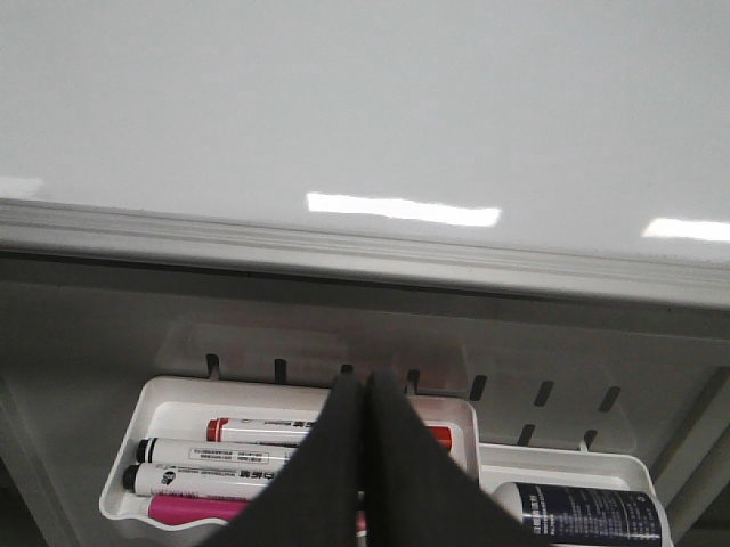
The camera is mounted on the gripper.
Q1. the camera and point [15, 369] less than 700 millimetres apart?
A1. Yes.

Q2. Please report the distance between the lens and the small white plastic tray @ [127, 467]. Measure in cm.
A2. 30.6 centimetres.

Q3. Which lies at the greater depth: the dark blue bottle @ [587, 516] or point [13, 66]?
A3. The dark blue bottle @ [587, 516].

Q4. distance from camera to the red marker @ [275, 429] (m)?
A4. 0.332 metres.

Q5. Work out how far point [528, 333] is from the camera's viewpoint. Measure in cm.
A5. 29.0 centimetres.

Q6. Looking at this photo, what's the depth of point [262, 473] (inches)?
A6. 12.2 inches.

